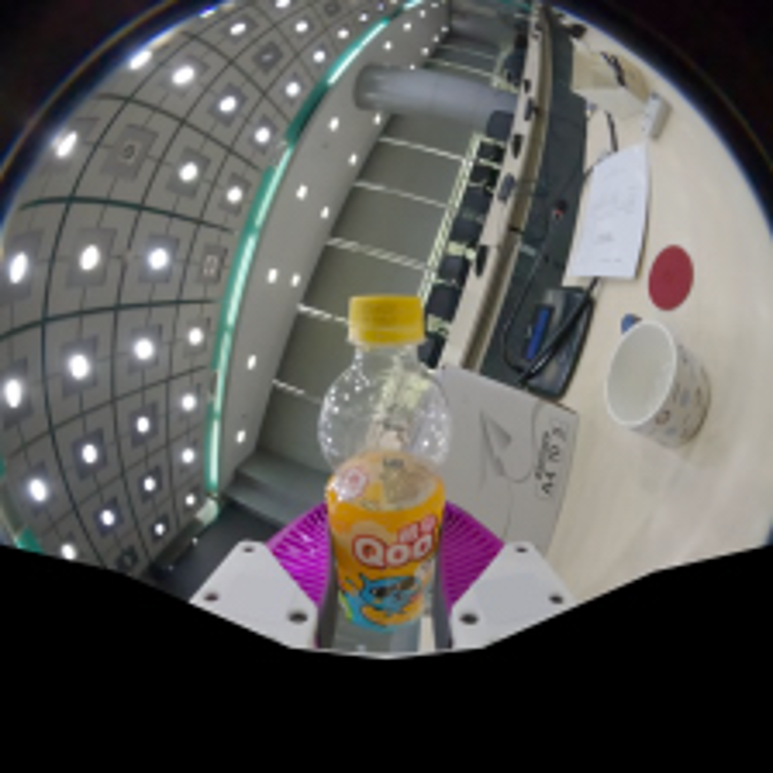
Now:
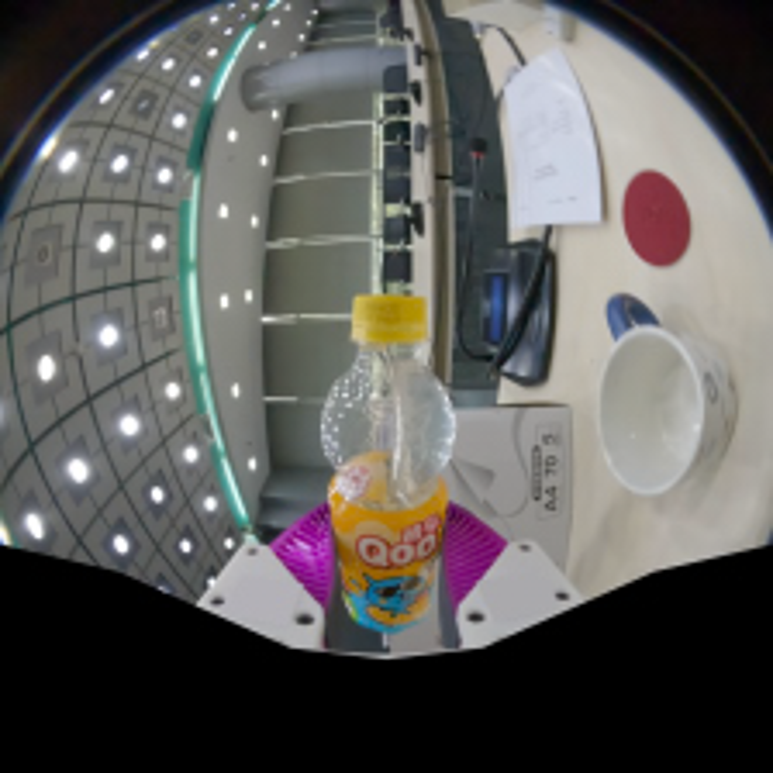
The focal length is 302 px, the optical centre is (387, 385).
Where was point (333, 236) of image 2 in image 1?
[391, 254]
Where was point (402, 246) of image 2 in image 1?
[452, 285]
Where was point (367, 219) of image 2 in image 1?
[428, 249]
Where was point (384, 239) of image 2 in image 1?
[437, 274]
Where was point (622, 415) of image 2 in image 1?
[623, 388]
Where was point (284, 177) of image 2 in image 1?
[366, 182]
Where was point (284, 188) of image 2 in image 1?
[362, 192]
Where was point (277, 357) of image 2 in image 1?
[300, 347]
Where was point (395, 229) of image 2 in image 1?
[450, 267]
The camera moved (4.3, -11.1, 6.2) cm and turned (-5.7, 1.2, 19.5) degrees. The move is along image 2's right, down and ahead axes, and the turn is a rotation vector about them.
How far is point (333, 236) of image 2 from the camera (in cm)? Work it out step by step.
In image 1: (391, 254)
Lens distortion: too large to triangulate
Estimated depth ≈ 459.4 cm
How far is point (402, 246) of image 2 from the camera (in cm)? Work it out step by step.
In image 1: (452, 285)
Lens distortion: too large to triangulate
Estimated depth ≈ 443.0 cm
